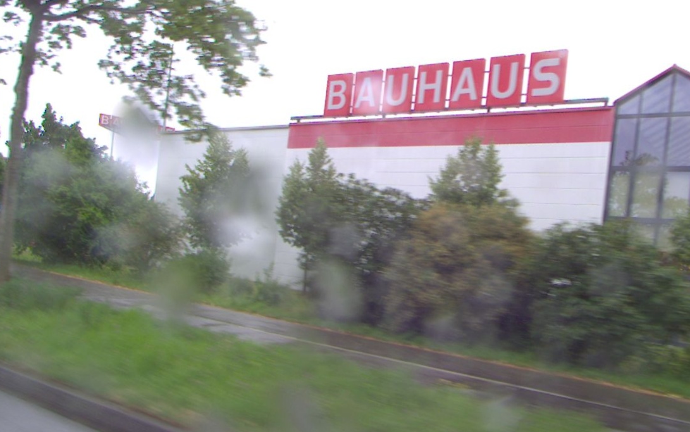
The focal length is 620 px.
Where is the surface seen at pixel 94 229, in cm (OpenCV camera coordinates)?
(-925, 54, 2422)

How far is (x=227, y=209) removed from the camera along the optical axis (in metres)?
31.8

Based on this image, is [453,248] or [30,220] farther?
[30,220]

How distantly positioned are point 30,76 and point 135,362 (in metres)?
7.22

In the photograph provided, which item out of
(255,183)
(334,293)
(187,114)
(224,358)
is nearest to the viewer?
(224,358)

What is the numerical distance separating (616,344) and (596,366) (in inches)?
42.5

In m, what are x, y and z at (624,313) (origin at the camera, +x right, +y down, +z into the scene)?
(5.13, 1.70, 10.92)

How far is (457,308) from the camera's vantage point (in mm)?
13377

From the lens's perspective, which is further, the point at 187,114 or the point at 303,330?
the point at 187,114

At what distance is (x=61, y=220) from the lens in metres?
25.5

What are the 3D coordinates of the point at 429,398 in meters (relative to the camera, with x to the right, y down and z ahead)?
(1.03, 2.13, 7.39)

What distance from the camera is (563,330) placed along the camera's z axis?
11.2 meters

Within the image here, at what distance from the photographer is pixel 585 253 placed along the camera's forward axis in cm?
1144

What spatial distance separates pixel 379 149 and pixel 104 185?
13.1 metres

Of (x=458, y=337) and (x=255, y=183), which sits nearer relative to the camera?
(x=458, y=337)

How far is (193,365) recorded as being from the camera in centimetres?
743

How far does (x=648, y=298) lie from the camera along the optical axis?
11370mm

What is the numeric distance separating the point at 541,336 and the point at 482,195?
37.2 ft

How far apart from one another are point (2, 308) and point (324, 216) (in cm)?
826

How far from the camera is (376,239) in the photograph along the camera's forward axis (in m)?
15.6

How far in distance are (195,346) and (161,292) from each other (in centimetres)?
1096

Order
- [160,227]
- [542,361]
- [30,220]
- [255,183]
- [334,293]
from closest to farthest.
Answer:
[542,361], [334,293], [160,227], [30,220], [255,183]

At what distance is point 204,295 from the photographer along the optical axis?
60.9 feet
